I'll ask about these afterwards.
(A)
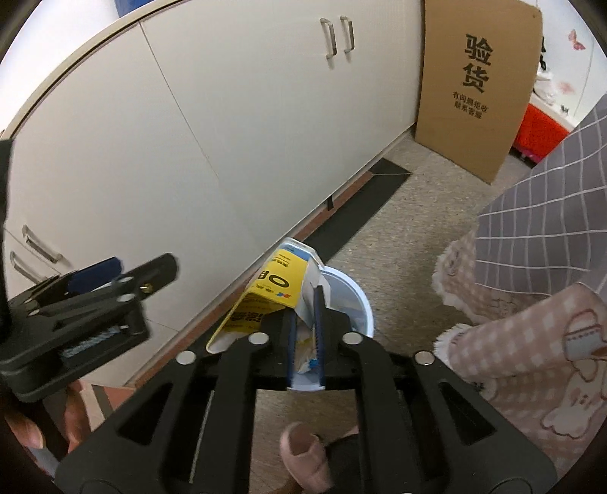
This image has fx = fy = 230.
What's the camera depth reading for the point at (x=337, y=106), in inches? Its depth is about 21.3 in.
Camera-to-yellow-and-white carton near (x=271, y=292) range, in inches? Roughly 3.9 in from the viewpoint.
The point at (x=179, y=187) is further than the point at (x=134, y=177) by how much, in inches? by 3.1 in
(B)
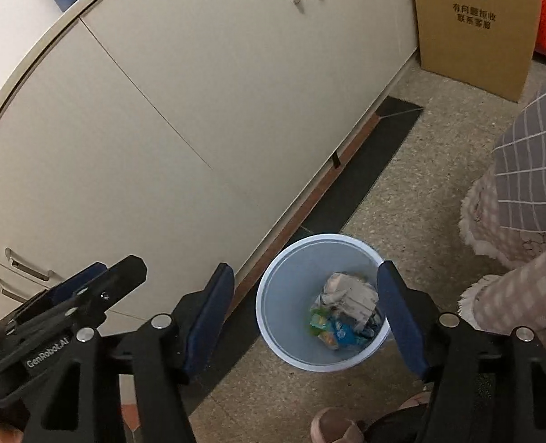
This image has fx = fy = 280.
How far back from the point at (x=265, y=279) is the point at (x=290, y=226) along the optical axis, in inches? 12.0 in.
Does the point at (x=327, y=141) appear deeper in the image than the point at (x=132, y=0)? Yes.
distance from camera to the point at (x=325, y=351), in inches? Approximately 21.8 in.
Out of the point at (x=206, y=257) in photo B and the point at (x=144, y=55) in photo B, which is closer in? The point at (x=144, y=55) in photo B is closer to the camera.
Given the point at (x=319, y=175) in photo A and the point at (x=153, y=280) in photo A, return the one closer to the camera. Closer: the point at (x=153, y=280) in photo A
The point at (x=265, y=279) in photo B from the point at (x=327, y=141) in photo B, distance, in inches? I'd say 17.1 in.
